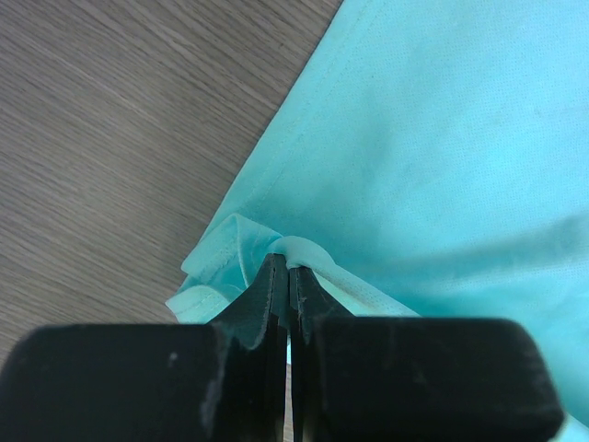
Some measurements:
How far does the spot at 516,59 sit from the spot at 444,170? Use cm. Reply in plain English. In the real scene, the spot at 444,170 and the spot at 516,59 are separated by 6.4 cm, point to point.
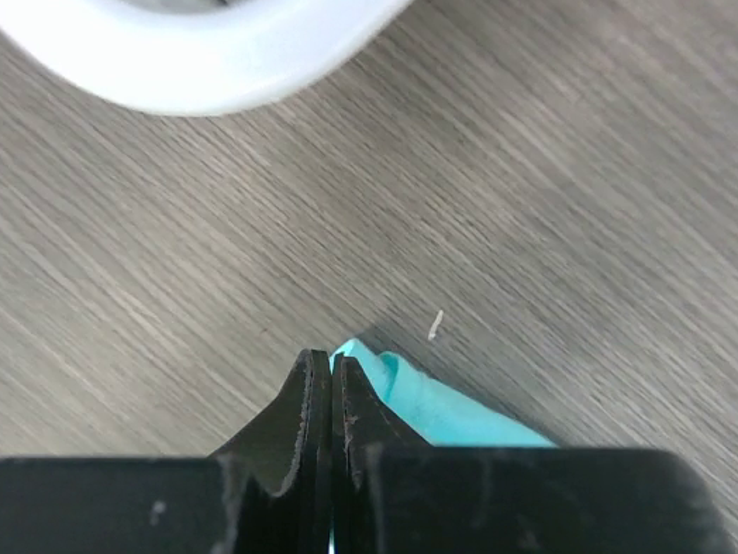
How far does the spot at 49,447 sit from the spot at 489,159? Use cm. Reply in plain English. In the real scene, the spot at 489,159 and the spot at 49,447 are separated by 19.2 cm, point to point.
